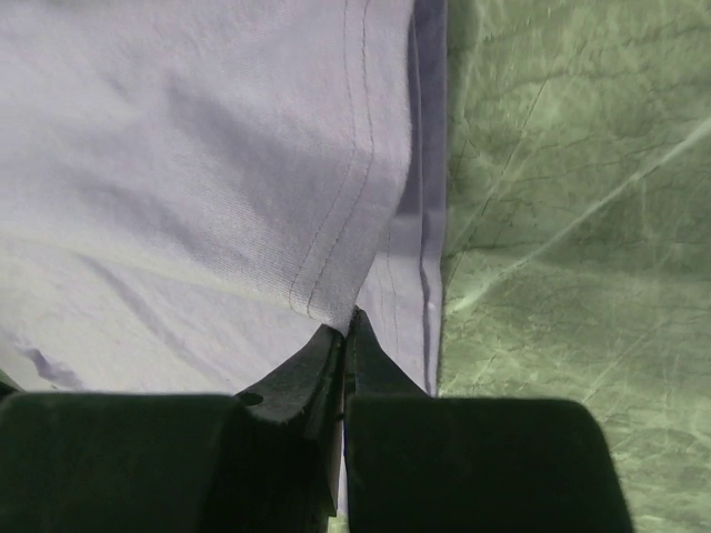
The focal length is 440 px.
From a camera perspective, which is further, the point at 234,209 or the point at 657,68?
the point at 234,209

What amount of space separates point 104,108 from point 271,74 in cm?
10.1

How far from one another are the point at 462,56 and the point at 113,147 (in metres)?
0.17

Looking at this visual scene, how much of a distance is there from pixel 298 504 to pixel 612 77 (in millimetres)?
122

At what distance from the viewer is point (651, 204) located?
0.412 feet

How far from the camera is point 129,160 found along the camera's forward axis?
207 mm

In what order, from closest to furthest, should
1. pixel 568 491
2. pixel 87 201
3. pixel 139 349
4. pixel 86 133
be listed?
pixel 568 491
pixel 86 133
pixel 87 201
pixel 139 349

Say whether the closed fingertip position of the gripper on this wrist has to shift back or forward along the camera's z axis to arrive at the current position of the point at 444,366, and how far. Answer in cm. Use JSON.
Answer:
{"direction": "forward", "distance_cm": 5.4}

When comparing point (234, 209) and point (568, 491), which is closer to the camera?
point (568, 491)

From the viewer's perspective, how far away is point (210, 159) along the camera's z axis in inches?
6.98

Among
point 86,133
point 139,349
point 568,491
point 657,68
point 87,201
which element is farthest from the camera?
point 139,349

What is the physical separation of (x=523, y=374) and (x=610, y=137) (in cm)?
10.5

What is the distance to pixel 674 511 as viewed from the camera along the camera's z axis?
0.635ft

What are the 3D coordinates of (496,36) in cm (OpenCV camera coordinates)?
(3.6, -6.2, 11.8)

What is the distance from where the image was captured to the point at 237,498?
37mm

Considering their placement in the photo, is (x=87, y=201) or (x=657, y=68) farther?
(x=87, y=201)

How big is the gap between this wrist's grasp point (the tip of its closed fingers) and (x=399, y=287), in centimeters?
3.9

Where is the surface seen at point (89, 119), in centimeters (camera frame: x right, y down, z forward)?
(-13.2, -7.0, 20.8)

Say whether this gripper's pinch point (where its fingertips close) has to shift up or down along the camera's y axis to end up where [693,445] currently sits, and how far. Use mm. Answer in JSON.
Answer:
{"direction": "down", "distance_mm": 52}

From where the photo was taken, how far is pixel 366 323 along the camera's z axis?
0.13m

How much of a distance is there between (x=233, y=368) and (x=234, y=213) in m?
0.15

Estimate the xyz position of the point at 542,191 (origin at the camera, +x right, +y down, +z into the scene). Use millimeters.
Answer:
(56, -23, 137)

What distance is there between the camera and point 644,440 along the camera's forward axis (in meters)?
0.18

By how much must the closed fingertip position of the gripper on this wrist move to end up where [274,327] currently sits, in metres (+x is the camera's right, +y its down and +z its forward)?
(-0.044, 0.016, 0.092)

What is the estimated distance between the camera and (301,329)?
23.3cm

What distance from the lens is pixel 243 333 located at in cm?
26.0

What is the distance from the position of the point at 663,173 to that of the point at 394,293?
0.338 feet
